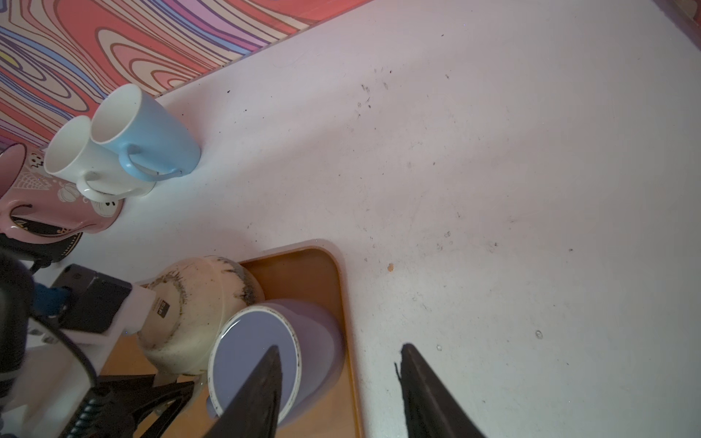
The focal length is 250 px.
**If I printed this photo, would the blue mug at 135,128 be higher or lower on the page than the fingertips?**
Higher

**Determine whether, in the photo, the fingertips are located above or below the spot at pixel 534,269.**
Below

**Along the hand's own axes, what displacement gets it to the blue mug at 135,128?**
24.7 cm to the left; 4.7 cm up; 24.4 cm forward

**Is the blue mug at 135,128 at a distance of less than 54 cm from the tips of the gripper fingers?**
Yes

